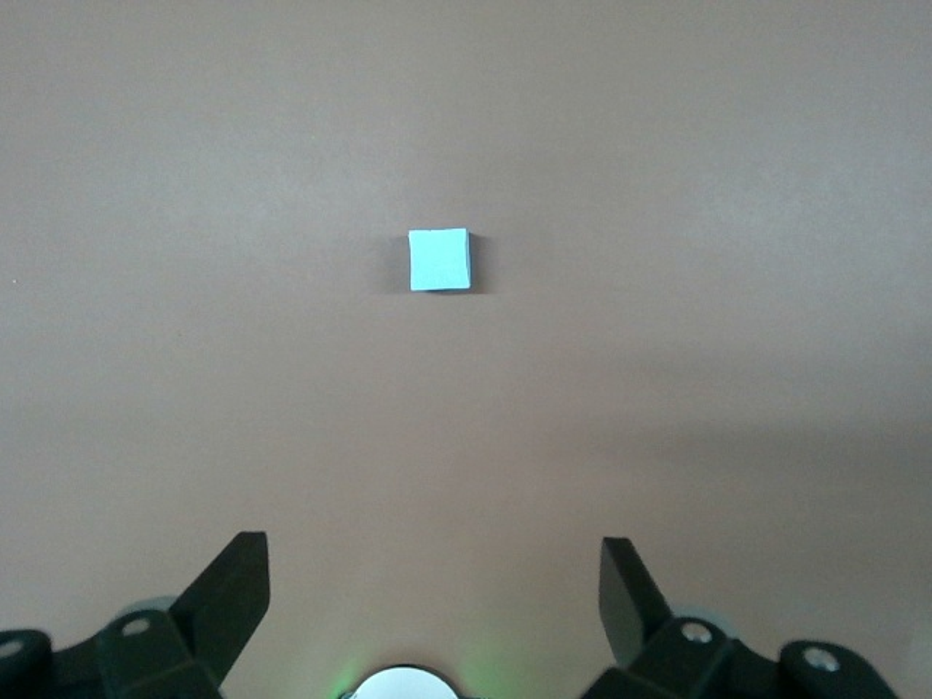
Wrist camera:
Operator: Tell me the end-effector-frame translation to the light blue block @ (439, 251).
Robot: Left by 2.3 centimetres / up by 13.2 centimetres / forward by 42.8 centimetres.
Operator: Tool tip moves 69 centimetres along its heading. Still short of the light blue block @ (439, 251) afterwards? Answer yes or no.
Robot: No.
